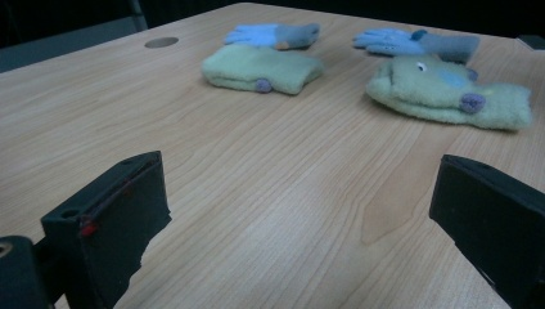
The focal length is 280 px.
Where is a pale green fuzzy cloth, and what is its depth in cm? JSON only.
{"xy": [424, 86], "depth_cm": 21.0}
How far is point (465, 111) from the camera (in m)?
0.21
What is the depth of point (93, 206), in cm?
6.3
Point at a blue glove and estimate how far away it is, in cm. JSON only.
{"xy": [280, 36], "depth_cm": 35.6}
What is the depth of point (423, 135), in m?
0.20
